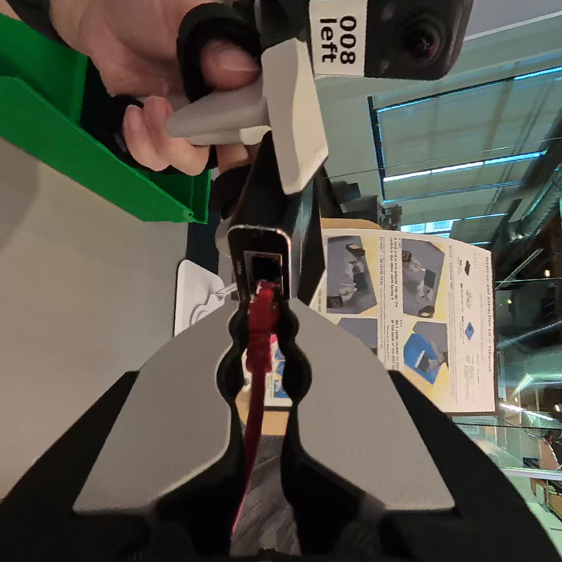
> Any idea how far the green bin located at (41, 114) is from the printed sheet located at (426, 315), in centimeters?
54.3
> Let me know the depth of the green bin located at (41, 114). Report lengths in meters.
0.326
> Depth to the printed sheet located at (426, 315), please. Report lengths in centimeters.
59.4
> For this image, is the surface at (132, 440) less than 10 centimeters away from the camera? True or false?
True.
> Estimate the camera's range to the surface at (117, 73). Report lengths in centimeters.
21.3
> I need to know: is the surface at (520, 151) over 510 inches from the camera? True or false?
False.
